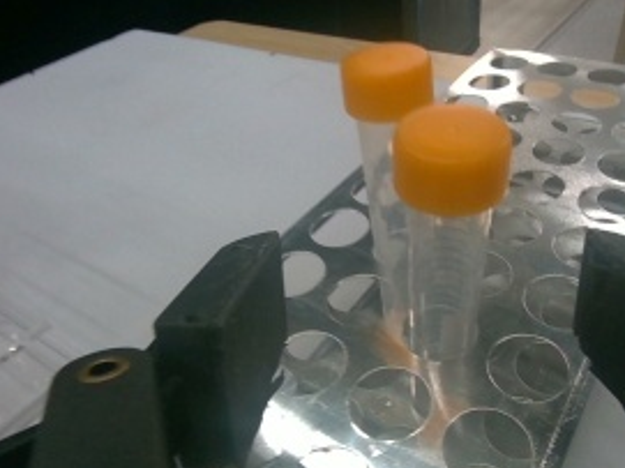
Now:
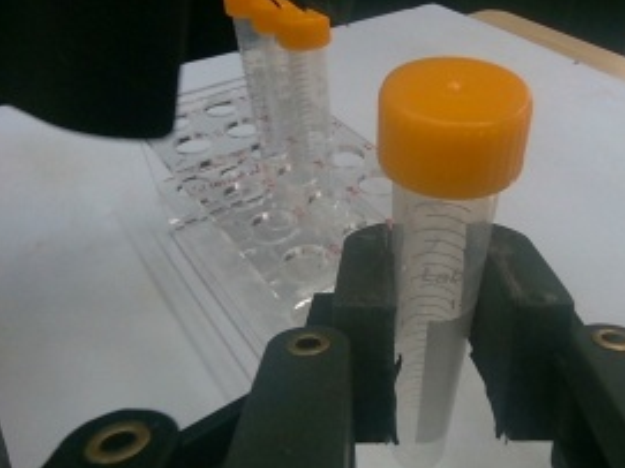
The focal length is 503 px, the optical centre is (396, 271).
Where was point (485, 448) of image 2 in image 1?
out of view
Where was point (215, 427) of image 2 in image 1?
on the gripper
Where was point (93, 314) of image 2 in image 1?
out of view
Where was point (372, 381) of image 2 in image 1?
on the gripper
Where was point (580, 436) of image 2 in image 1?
on the gripper
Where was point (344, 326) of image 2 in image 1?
on the gripper
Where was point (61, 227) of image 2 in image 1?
out of view
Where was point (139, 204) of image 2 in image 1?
out of view
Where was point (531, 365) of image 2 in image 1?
on the gripper
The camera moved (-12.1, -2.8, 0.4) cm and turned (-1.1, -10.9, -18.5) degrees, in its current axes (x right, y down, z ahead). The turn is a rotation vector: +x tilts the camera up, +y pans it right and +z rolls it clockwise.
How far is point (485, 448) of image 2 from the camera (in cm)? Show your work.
In image 1: out of view, so can't triangulate
Depth by eye: about 19.8 cm
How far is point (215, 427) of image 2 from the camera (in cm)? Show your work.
In image 1: it moves with the camera, so can't triangulate
Depth by eye: about 7.1 cm
